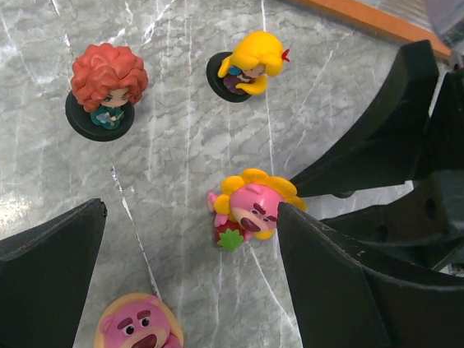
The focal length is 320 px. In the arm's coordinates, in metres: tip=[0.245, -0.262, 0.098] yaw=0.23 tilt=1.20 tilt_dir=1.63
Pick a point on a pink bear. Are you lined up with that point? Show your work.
Pink bear: pixel (138, 336)
Spot straight below the gripper: (145, 226)
Gap right in the picture ≈ -0.009 m
Gap up in the picture ≈ -0.063 m
Picture right, in the arm's axes = (cos(yaw), sin(yaw)) = (cos(0.23), sin(0.23)) = (0.974, 0.228)
Picture up, in the arm's axes = (-sin(yaw), cos(yaw)) = (-0.228, 0.974)
Move = gap right * picture right + gap up * picture up = -0.009 * (0.974, 0.228) + (-0.063) * (-0.228, 0.974) = (0.006, -0.063) m
New position = tip + move = (0.245, -0.262) + (0.006, -0.063) = (0.251, -0.325) m
Length of the move = sqrt(0.006^2 + (-0.063)^2) = 0.063 m
Lined up (within 0.02 m)? 0.063 >= 0.02, so no
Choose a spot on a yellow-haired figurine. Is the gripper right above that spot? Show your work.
Yellow-haired figurine: pixel (249, 62)
Spot straight below the gripper: (145, 226)
Gap right in the picture ≈ 0.053 m
Gap up in the picture ≈ 0.112 m
Picture right, in the arm's axes = (cos(yaw), sin(yaw)) = (cos(0.23), sin(0.23)) = (0.974, 0.228)
Picture up, in the arm's axes = (-sin(yaw), cos(yaw)) = (-0.228, 0.974)
Move = gap right * picture right + gap up * picture up = 0.053 * (0.974, 0.228) + 0.112 * (-0.228, 0.974) = (0.026, 0.121) m
New position = tip + move = (0.245, -0.262) + (0.026, 0.121) = (0.271, -0.141) m
Length of the move = sqrt(0.026^2 + 0.121^2) = 0.124 m
Lined up (within 0.02 m)? 0.124 >= 0.02, so no
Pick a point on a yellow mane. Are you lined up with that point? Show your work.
Yellow mane: pixel (254, 175)
Spot straight below the gripper: (145, 226)
Gap right in the picture ≈ 0.058 m
Gap up in the picture ≈ 0.032 m
Picture right, in the arm's axes = (cos(yaw), sin(yaw)) = (cos(0.23), sin(0.23)) = (0.974, 0.228)
Picture up, in the arm's axes = (-sin(yaw), cos(yaw)) = (-0.228, 0.974)
Move = gap right * picture right + gap up * picture up = 0.058 * (0.974, 0.228) + 0.032 * (-0.228, 0.974) = (0.049, 0.044) m
New position = tip + move = (0.245, -0.262) + (0.049, 0.044) = (0.294, -0.218) m
Length of the move = sqrt(0.049^2 + 0.044^2) = 0.066 m
Lined up (within 0.02 m)? 0.066 >= 0.02, so no
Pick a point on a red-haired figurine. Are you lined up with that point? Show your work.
Red-haired figurine: pixel (108, 81)
Spot straight below the gripper: (145, 226)
Gap right in the picture ≈ -0.041 m
Gap up in the picture ≈ 0.072 m
Picture right, in the arm's axes = (cos(yaw), sin(yaw)) = (cos(0.23), sin(0.23)) = (0.974, 0.228)
Picture up, in the arm's axes = (-sin(yaw), cos(yaw)) = (-0.228, 0.974)
Move = gap right * picture right + gap up * picture up = -0.041 * (0.974, 0.228) + 0.072 * (-0.228, 0.974) = (-0.056, 0.061) m
New position = tip + move = (0.245, -0.262) + (-0.056, 0.061) = (0.189, -0.201) m
Length of the move = sqrt((-0.056)^2 + 0.061^2) = 0.083 m
Lined up (within 0.02 m)? 0.083 >= 0.02, so no
